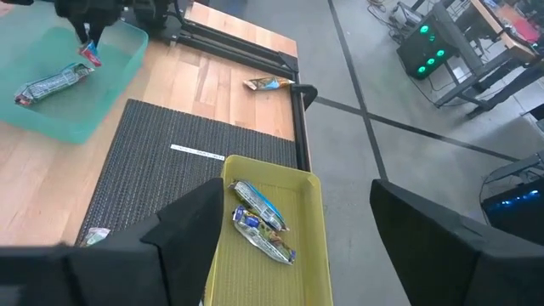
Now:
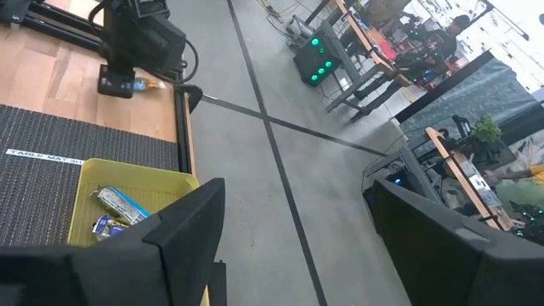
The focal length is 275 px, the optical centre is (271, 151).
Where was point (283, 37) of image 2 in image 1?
[385, 28]
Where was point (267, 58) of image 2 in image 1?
[367, 51]
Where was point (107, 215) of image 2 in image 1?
[242, 206]
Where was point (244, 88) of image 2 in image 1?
[343, 85]
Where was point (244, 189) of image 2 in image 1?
[342, 188]
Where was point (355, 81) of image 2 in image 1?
[476, 70]
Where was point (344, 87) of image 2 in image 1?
[460, 79]
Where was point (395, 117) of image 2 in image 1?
[530, 113]
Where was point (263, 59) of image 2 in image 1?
[362, 53]
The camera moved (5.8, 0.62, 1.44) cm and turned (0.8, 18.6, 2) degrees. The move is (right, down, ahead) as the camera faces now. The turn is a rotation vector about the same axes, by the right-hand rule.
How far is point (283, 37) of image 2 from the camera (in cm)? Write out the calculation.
In image 1: (385, 28)
Lens distortion: small
With the camera's turn undone = (385, 28) rotated by (-0.8, -18.6, -2) degrees = (286, 39)
Disparity in x = 286 - 283 = 3 px, too small to triangulate
Estimated depth ≈ 401.8 cm
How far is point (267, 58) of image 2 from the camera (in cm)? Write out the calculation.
In image 1: (367, 51)
Lens distortion: small
With the camera's turn undone = (367, 51) rotated by (-0.8, -18.6, -2) degrees = (271, 59)
Disparity in x = 271 - 267 = 4 px, too small to triangulate
Estimated depth ≈ 327.2 cm
